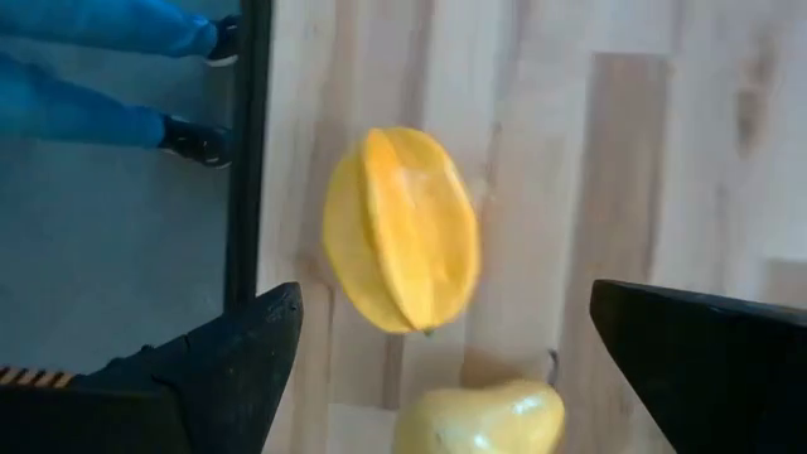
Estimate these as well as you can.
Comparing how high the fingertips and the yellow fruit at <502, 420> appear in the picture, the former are higher.
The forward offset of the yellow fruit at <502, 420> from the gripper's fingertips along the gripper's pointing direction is 2.3 in.
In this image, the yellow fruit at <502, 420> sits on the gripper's right.
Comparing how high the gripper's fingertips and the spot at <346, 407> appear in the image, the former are higher.
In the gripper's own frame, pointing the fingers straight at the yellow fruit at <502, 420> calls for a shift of 1.3 in to the right and 4.1 in down.
